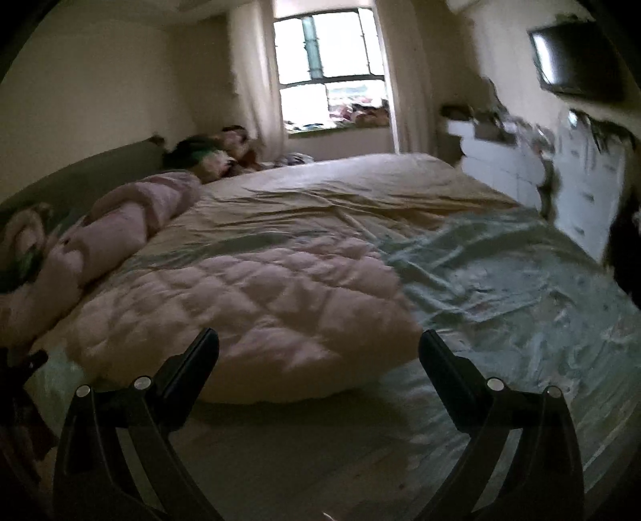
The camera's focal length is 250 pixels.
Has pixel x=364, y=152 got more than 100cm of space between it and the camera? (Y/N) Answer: Y.
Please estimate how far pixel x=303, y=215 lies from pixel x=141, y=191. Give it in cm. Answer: 80.6cm
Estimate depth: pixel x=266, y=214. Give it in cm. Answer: Roughly 84.1cm.
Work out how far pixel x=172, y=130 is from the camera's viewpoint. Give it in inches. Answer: 80.1in from the camera.
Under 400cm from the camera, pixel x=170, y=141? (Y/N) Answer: Y.
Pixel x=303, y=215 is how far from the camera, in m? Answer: Roughly 0.770m from the viewpoint.
